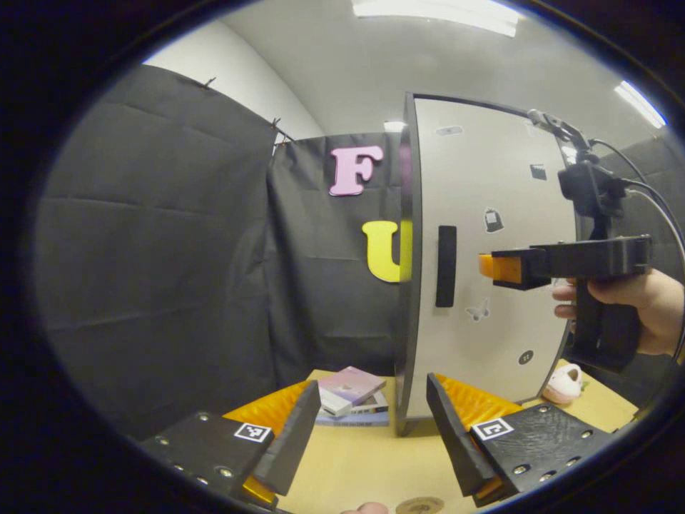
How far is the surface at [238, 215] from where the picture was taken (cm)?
98 centimeters.
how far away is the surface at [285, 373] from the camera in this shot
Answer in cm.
The surface at [285, 373] sits about 103 centimeters away.
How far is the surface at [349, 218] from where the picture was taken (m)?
Looks like 1.10 meters.
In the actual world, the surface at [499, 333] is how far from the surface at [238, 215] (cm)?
My estimate is 109 centimeters.
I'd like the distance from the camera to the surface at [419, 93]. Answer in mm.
Close to 362 millimeters.
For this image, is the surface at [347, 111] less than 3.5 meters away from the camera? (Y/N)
Y
